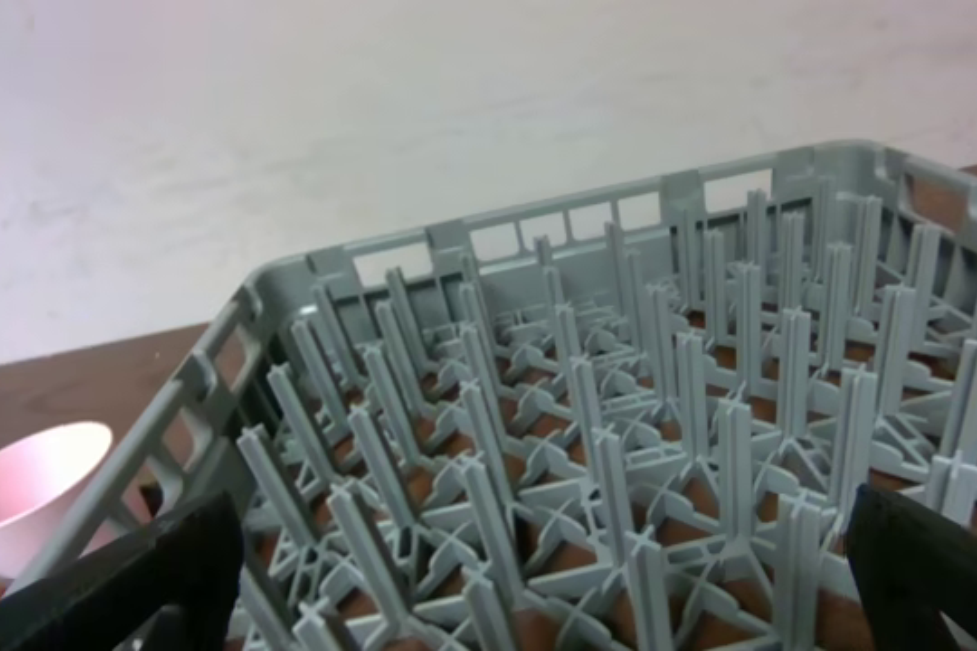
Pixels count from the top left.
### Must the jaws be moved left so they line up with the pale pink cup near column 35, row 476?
Yes.

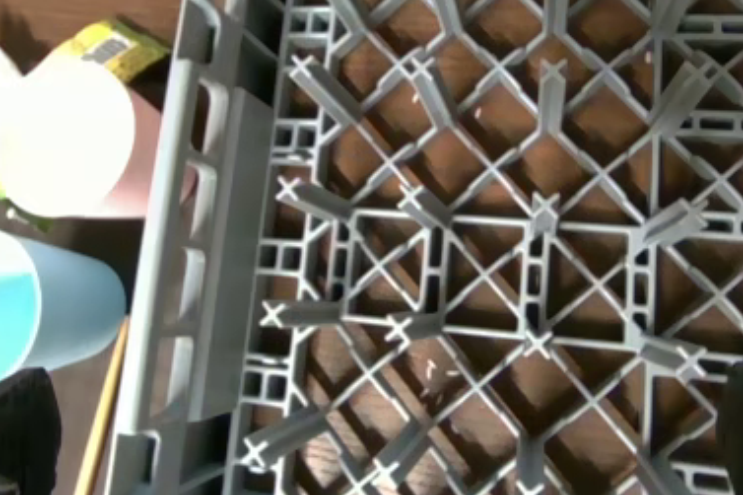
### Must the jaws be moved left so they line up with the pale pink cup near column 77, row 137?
Yes.

